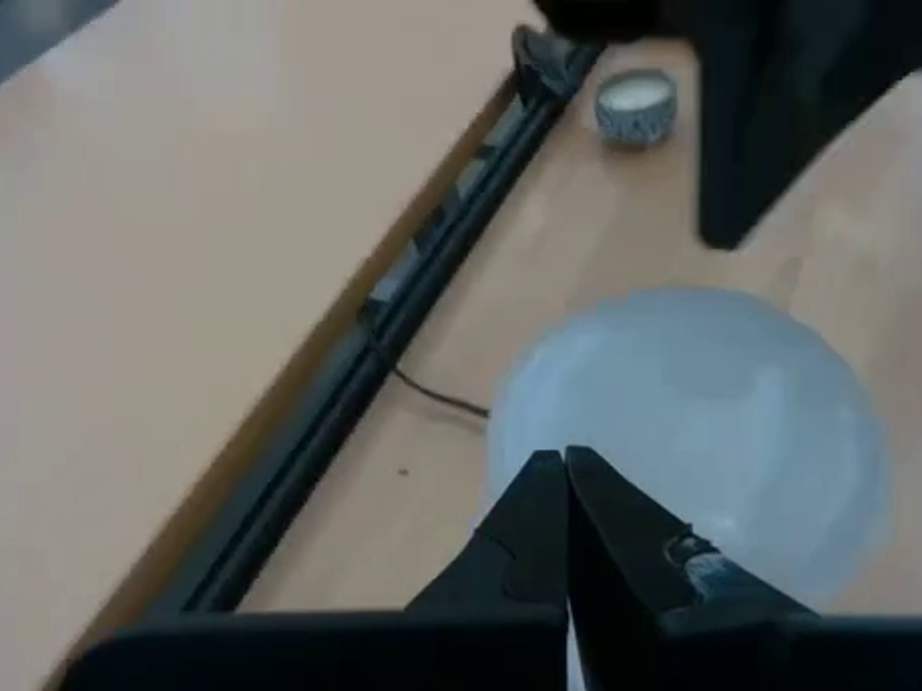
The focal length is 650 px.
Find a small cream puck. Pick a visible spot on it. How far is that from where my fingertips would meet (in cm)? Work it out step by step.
Where the fingertips would meet: pixel (565, 480), depth ≈ 11.0 cm
Small cream puck: pixel (635, 105), depth ≈ 48.5 cm
Forward = object depth − fingertip depth = 48.5 − 11.0 = 37.5 cm
Right of the fingertips ≈ 8.8 cm
Down from the fingertips ≈ -21.5 cm
Total distance = √(forward² + right² + down²) = √(37.5² + 8.8² + (-21.5)²) = 44.1 cm
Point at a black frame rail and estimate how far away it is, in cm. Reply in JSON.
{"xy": [362, 382], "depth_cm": 39.3}
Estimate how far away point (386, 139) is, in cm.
52.7
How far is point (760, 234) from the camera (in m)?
0.421
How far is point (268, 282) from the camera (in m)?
0.440
